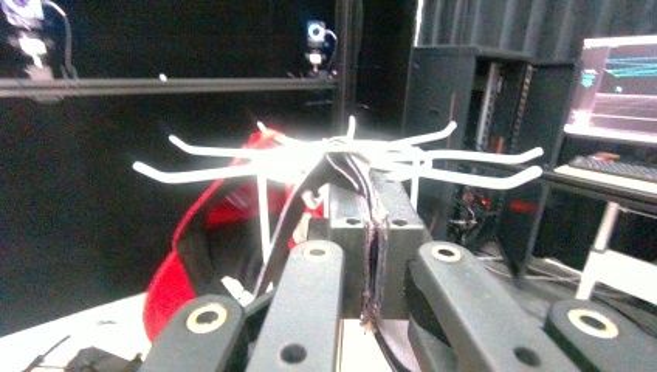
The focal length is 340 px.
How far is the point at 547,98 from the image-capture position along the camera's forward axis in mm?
1611

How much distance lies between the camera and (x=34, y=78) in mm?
874

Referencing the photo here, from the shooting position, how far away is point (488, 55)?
1406mm

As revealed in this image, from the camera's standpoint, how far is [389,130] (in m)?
1.68

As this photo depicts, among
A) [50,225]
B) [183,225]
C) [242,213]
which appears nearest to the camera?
[183,225]

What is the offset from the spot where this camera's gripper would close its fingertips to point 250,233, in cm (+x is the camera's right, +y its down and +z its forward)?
(-9.4, 4.6, 25.6)

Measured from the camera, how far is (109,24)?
3.346 ft

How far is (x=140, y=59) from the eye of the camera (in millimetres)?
1102

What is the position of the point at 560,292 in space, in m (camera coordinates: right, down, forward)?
(1.163, 0.534, 1.673)

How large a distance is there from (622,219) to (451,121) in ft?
2.75

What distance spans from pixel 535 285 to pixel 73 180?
2.08m

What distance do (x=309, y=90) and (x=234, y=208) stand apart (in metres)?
1.25

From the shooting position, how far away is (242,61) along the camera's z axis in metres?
1.32

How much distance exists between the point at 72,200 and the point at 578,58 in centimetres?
186.5

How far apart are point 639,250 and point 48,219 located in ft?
7.42

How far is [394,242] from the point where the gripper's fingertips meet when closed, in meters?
0.04

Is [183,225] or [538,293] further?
[538,293]

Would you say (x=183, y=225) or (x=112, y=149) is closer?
(x=183, y=225)

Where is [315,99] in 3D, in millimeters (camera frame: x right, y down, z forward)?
(-58, -395, 1558)

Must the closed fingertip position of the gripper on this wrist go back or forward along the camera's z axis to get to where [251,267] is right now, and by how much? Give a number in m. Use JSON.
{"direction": "forward", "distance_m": 0.263}

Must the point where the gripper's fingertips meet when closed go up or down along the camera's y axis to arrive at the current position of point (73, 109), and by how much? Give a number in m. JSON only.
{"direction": "up", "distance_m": 0.245}

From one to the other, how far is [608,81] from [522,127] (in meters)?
0.62

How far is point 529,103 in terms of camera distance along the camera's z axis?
1766 mm

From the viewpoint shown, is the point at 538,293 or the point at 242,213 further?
the point at 538,293

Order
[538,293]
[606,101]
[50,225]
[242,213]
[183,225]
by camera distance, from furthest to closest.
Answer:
[538,293] > [606,101] > [50,225] > [242,213] > [183,225]

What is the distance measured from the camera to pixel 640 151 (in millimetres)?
1226

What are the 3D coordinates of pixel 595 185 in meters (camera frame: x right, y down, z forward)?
(0.707, -0.001, 0.881)
